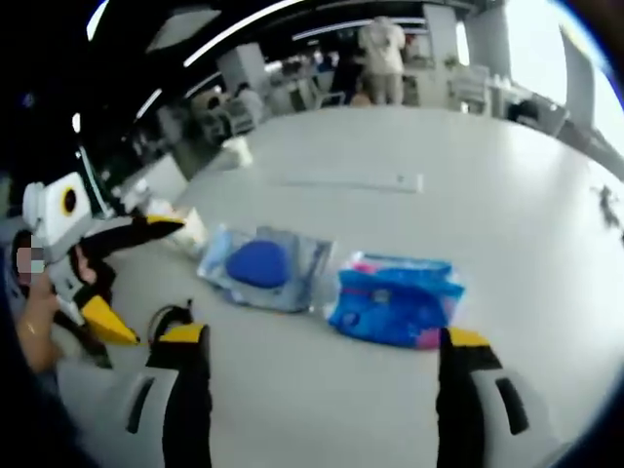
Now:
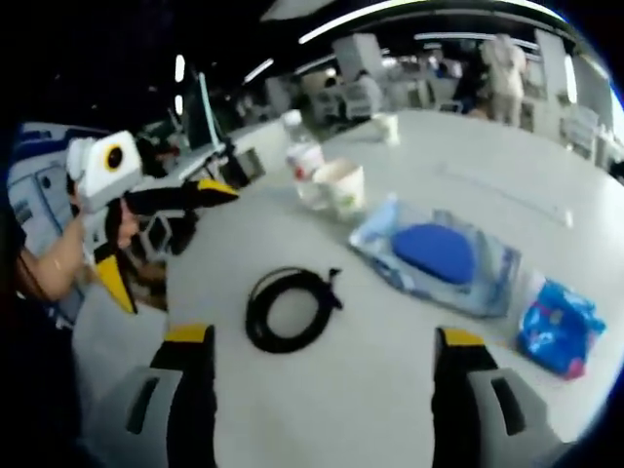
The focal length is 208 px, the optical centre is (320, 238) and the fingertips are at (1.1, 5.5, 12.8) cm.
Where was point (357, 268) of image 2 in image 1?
[206, 294]
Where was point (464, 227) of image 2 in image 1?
[281, 235]
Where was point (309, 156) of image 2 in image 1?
[161, 210]
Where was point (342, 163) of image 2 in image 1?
[183, 210]
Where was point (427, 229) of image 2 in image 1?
[250, 247]
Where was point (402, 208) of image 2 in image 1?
[233, 234]
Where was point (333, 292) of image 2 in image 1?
[192, 318]
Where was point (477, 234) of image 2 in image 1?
[293, 238]
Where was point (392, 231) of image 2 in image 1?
[226, 256]
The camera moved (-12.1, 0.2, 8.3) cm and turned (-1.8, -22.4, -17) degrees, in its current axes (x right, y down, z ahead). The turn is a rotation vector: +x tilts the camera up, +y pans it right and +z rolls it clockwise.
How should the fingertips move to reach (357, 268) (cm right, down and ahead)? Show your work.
Match in image 1: (206, 294)
Lens distortion: too large to triangulate
Depth ≈ 25.3 cm
Right of the camera ≈ 4.5 cm
Down from the camera ≈ 3.8 cm
From the fingertips = (right, down, depth) - fingertips = (4.5, 3.8, 25.3) - (1.1, 5.5, 12.8) = (3.4, -1.7, 12.5) cm
Would closing now pinch that exact spot? no
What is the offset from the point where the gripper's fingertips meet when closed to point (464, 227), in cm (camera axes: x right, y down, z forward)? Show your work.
Match in image 1: (281, 235)
Lens distortion: too large to triangulate
Depth ≈ 22.5 cm
Right of the camera ≈ 18.8 cm
Down from the camera ≈ -1.4 cm
From the fingertips = (right, down, depth) - fingertips = (18.8, -1.4, 22.5) - (1.1, 5.5, 12.8) = (17.7, -6.9, 9.7) cm
Would closing now pinch that exact spot? no
